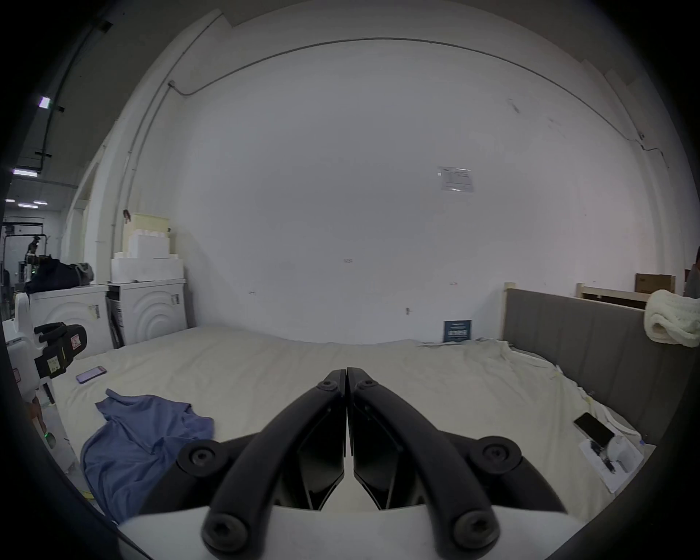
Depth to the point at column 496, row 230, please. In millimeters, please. Around 1043 millimeters.
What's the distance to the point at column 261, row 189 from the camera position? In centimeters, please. Around 123.1 centimeters.
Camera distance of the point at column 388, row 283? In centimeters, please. Around 115.2 centimeters.
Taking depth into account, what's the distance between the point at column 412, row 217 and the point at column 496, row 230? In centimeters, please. Around 54.3 centimeters.
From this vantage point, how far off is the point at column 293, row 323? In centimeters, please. Around 123.7 centimeters.
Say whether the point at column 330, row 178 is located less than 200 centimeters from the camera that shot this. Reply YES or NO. YES.
